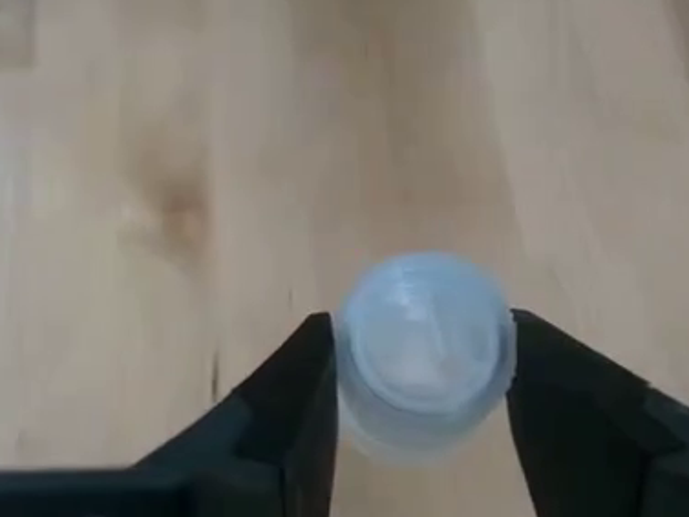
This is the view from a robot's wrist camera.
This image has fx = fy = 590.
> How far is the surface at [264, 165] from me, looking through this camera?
It's about 28.8 cm away.
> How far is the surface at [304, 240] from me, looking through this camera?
It's about 27.7 cm away.
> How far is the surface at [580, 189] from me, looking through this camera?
It's about 27.0 cm away.
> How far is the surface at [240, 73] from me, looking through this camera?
It's about 30.2 cm away.
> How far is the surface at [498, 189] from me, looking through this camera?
It's about 27.4 cm away.
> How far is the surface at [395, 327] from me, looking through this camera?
It's about 9.5 cm away.
